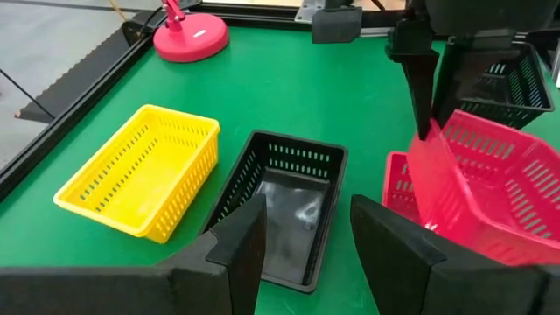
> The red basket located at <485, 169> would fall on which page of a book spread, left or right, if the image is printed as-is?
Right
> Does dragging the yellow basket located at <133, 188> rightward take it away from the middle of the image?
No
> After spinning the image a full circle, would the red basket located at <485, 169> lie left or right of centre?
Right
